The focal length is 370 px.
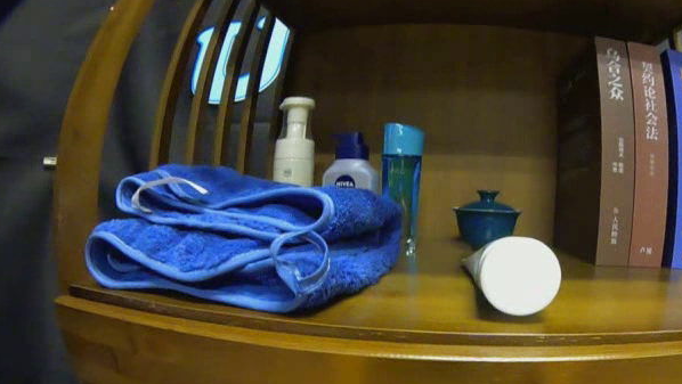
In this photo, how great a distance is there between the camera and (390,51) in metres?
0.512

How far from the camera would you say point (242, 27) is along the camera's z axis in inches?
15.97

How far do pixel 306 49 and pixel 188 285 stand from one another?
0.482 meters

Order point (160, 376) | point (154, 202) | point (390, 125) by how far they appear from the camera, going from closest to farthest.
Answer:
point (160, 376)
point (154, 202)
point (390, 125)

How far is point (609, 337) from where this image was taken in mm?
108

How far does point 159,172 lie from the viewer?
0.794 feet

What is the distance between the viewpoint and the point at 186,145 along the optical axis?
0.351 metres

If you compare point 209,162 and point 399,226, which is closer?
point 399,226

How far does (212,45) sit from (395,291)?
1.128 ft

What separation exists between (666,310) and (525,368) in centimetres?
10.2

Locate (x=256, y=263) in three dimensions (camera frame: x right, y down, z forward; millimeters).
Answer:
(-41, 36, 169)

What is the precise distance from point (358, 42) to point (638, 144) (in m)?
0.413

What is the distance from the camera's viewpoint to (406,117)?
1.629 ft

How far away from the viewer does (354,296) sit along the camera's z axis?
18.8 centimetres

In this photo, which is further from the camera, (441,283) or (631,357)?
(441,283)

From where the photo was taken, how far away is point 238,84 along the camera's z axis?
426mm

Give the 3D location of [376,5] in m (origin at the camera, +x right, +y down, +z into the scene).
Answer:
(0.023, -0.300, 0.459)

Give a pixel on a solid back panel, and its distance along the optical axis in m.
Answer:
(451,117), 0.478 m
